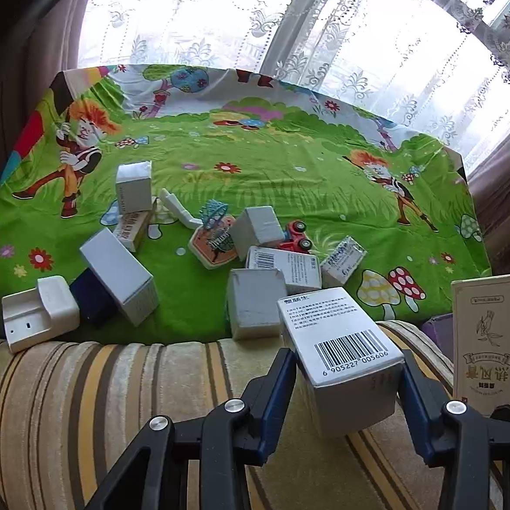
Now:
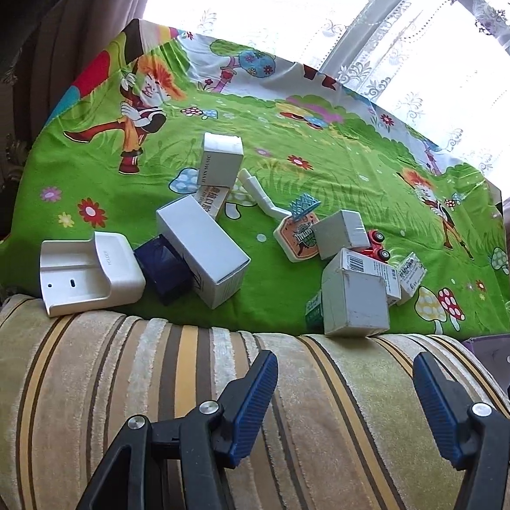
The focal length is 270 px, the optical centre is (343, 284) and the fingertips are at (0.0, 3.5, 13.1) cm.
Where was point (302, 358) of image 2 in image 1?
[194, 364]
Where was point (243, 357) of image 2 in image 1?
[139, 368]
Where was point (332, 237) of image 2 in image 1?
[243, 237]
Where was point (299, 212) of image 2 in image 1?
[207, 219]
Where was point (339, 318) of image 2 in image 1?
[235, 319]
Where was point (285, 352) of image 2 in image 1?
[180, 361]
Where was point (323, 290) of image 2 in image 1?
[227, 293]
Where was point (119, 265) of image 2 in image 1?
[57, 301]
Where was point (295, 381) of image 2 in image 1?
[178, 388]
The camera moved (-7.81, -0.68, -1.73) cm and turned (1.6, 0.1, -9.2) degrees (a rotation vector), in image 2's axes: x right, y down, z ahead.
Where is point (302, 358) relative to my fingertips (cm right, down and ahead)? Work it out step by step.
Same point in image 1: (194, 364)
Lens distortion: too large to triangulate
Depth by eye ≈ 16.2 cm
Right of the camera ≈ -2.5 cm
Down from the camera ≈ 4.6 cm
From the fingertips = (right, down, depth) - fingertips = (-2.5, 4.6, 16.2) - (0.0, 3.5, 13.1) = (-2.5, 1.1, 3.1) cm
Is that point where the fingertips would close? no
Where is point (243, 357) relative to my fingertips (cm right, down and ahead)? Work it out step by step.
Same point in image 1: (139, 368)
Lens distortion: too large to triangulate
Depth by eye ≈ 14.2 cm
Right of the camera ≈ -5.7 cm
Down from the camera ≈ 4.1 cm
From the fingertips = (right, down, depth) - fingertips = (-5.7, 4.1, 14.2) - (0.0, 3.5, 13.1) = (-5.7, 0.6, 1.1) cm
Is that point where the fingertips would close? no
